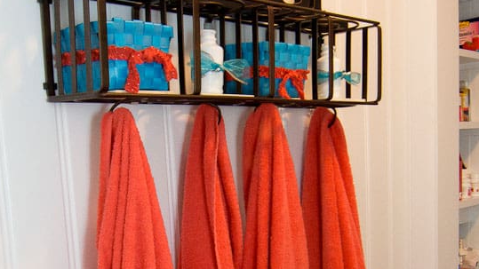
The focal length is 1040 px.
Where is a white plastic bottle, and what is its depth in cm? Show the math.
Position in the image: (218, 57)
Edge pixels: (210, 28), (214, 94)
Apparent span = sqrt((214 - 210)**2 + (94 - 28)**2) = 66 px
Real span ~ 10.2 cm
Distance from the camera = focal length * real span / apparent span = 1040 * 10.2 / 66 = 160.7 cm
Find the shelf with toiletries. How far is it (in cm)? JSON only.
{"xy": [475, 217], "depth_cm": 258.3}
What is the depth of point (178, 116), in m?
1.705
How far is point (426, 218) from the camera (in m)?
2.218
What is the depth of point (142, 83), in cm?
150.8
